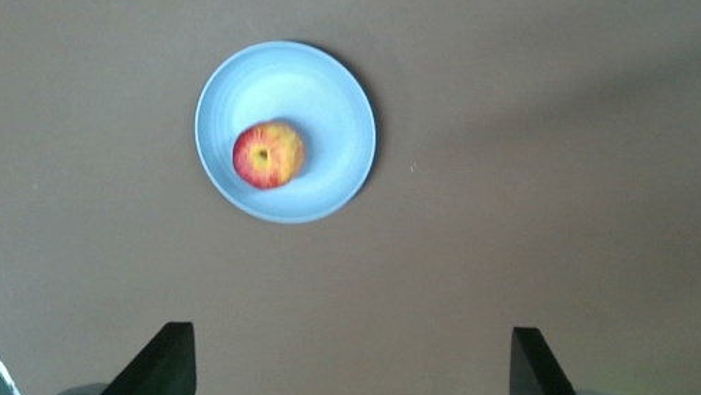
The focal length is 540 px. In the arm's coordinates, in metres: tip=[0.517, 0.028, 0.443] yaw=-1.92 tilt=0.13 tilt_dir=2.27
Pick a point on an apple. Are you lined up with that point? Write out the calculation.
Apple: at (268, 150)
Spot straight below the gripper: (405, 130)
Gap right in the image ≈ -0.139 m
Gap up in the image ≈ -0.010 m
Image right, in the arm's axes = (cos(yaw), sin(yaw)) = (cos(-1.92), sin(-1.92)) = (-0.342, -0.940)
Image up, in the arm's axes = (-sin(yaw), cos(yaw)) = (0.940, -0.342)
Move = gap right * image right + gap up * image up = -0.139 * (-0.342, -0.940) + (-0.010) * (0.940, -0.342) = (0.038, 0.134) m
Target = tip + move = (0.517, 0.028) + (0.038, 0.134) = (0.555, 0.162) m
Length of the move = sqrt(0.038^2 + 0.134^2) = 0.139 m
Lined up (within 0.02 m)? 0.139 >= 0.02, so no
